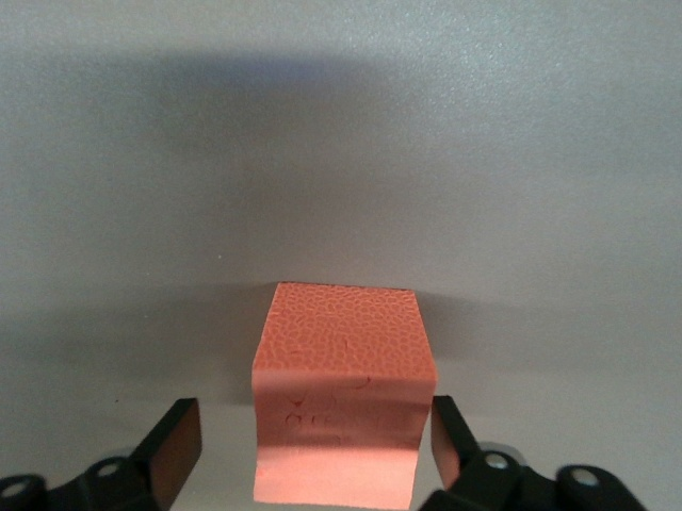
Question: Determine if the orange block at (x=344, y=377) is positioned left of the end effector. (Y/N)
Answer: N

